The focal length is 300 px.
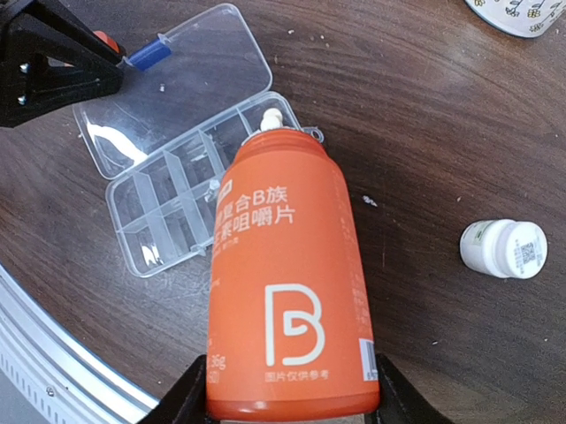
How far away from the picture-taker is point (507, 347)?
14.2cm

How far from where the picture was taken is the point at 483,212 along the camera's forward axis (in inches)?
6.00

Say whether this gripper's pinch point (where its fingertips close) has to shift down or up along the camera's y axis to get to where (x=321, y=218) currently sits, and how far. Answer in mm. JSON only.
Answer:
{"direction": "up", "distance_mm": 52}

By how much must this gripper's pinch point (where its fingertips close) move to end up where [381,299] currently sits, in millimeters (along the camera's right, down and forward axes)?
(51, -5, 66)

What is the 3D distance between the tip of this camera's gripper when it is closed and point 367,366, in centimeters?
3.3

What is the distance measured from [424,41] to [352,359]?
0.639 feet

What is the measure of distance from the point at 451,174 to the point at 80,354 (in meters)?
0.299

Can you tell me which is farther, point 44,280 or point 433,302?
point 44,280

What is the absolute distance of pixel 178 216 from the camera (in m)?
0.171

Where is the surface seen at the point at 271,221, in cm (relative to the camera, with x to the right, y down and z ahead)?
(-0.4, 0.3, 8.6)

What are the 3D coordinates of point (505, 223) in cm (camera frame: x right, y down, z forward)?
(10.3, 0.7, 11.6)

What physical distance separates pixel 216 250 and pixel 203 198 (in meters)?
0.084

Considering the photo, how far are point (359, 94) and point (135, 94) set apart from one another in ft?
0.521

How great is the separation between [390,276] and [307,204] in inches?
3.68

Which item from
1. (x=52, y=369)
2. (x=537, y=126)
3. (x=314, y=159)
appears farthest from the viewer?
(x=52, y=369)

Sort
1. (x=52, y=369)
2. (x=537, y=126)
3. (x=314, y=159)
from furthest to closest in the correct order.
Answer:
(x=52, y=369) > (x=537, y=126) > (x=314, y=159)

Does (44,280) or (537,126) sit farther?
(44,280)

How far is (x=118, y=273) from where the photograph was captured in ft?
0.601

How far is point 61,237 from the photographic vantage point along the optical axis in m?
0.194

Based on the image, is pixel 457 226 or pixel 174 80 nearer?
pixel 457 226

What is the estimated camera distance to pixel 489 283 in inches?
5.83

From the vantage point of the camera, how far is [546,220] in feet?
0.472

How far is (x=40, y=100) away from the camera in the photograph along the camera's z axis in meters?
0.127

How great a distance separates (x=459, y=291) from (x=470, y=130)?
0.097 metres

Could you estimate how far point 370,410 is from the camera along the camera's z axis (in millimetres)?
63

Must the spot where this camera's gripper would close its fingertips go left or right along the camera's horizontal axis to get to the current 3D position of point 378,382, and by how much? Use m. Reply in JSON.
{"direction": "right", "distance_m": 0.025}

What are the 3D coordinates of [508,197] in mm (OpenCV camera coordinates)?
(136, -8, 150)
